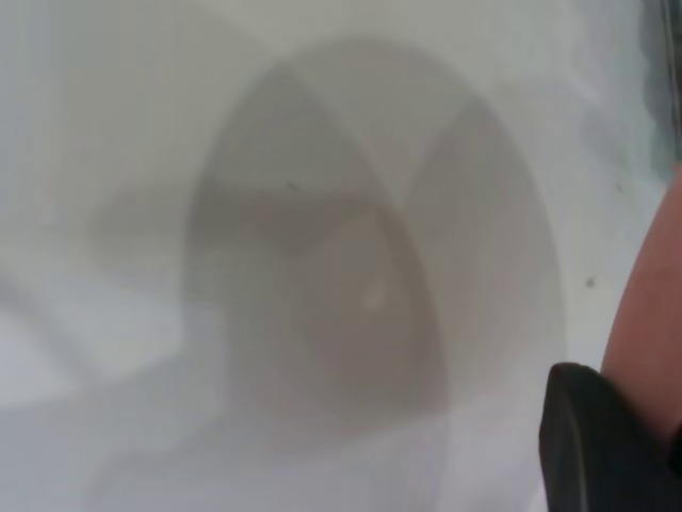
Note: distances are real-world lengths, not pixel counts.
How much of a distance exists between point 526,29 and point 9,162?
0.23 m

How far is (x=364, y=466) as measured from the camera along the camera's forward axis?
8.52 inches

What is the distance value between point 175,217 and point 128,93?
32 millimetres

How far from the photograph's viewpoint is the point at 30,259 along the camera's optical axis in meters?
0.14

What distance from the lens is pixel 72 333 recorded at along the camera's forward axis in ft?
0.49

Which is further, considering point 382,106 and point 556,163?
point 556,163

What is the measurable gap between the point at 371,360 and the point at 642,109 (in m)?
0.26

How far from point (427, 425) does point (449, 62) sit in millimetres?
138

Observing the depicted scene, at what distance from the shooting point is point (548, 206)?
307 mm

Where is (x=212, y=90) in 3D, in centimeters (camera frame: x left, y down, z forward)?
(3.6, -4.7, 17.6)

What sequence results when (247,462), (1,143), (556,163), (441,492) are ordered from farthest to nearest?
(556,163) > (441,492) > (247,462) > (1,143)

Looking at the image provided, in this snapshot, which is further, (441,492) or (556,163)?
(556,163)

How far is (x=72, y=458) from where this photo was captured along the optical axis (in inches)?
5.92

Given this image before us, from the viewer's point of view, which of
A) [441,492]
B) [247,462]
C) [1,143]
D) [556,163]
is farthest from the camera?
[556,163]

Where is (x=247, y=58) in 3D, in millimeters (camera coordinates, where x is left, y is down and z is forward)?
(28, -58, 185)

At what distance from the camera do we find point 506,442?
0.28 meters

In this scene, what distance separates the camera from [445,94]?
0.824 ft

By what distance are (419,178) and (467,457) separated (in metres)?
0.11

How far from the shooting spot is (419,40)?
0.24 metres

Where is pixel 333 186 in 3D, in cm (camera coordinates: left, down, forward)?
(0.5, -2.5, 20.7)

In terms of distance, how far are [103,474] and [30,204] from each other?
0.213 ft

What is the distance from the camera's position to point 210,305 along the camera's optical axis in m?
0.18

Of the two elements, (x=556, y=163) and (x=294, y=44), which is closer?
(x=294, y=44)
